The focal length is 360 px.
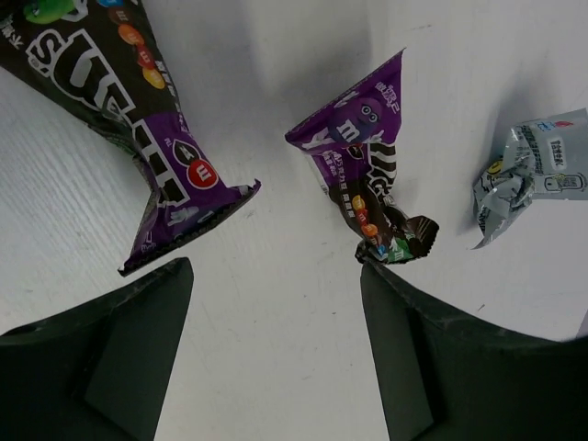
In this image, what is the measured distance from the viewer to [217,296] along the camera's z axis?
8.70 inches

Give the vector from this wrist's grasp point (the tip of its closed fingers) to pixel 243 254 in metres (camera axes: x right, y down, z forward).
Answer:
(-0.020, 0.001, 0.063)

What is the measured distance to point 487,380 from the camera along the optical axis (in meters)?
0.053

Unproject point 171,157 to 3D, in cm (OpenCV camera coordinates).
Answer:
(-3.8, -2.2, 11.9)

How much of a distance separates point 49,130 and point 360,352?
26.8 centimetres

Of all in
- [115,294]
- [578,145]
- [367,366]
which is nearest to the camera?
[115,294]

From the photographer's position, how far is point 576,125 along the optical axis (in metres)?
0.203

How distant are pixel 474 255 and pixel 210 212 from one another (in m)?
0.244

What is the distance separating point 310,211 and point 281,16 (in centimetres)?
10.2

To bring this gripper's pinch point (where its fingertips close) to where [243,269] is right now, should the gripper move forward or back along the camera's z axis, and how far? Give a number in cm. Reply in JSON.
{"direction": "forward", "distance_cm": 6.8}

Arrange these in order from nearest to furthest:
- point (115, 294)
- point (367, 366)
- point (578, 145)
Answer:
1. point (115, 294)
2. point (578, 145)
3. point (367, 366)

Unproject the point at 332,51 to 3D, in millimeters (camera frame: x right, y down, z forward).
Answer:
(22, -82, 171)

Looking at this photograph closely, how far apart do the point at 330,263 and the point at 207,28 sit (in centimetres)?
15.4

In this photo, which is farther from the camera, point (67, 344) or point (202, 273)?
point (202, 273)

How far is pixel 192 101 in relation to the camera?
0.527 feet

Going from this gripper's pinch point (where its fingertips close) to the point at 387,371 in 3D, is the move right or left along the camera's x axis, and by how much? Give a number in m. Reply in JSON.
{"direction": "right", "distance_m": 0.035}

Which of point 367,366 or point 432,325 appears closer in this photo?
point 432,325

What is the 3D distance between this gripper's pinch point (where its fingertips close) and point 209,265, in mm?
71

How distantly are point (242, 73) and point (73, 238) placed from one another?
0.112 m

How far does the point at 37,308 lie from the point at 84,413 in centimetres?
14.0

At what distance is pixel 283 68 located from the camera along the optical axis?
167mm

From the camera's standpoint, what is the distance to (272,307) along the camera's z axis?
9.53 inches

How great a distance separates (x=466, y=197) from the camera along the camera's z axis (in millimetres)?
254

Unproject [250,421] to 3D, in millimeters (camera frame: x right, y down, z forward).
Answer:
(-31, 165, 299)

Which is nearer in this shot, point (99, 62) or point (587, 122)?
point (99, 62)

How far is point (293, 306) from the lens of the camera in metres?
0.249

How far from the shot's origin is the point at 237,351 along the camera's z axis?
25.2cm
